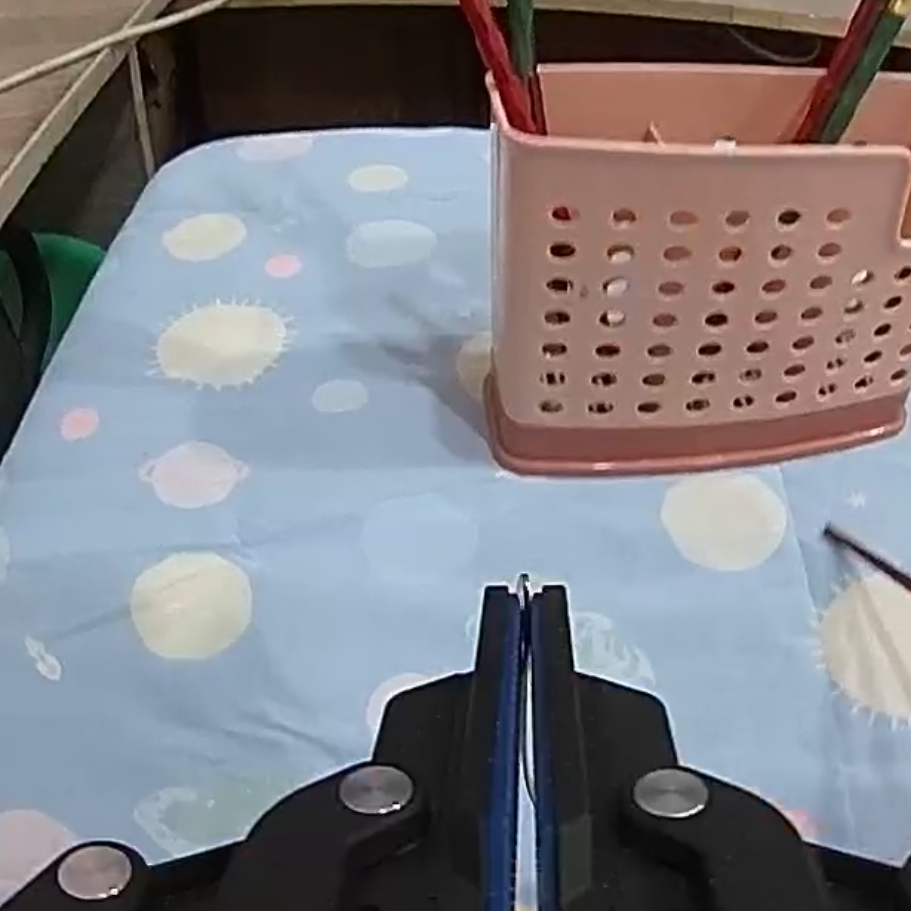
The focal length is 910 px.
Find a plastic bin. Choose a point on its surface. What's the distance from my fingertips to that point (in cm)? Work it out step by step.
Where the fingertips would meet: at (524, 610), depth ≈ 13.1 cm
Plastic bin: at (691, 304), depth ≈ 31.5 cm
Forward = object depth − fingertip depth = 31.5 − 13.1 = 18.4 cm
Right of the fingertips ≈ 5.8 cm
Down from the fingertips ≈ -5.9 cm
Straight-line distance = √(forward² + right² + down²) = √(18.4² + 5.8² + (-5.9)²) = 20.2 cm
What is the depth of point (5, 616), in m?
0.29
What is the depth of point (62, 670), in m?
0.28
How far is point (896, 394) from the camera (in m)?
0.37
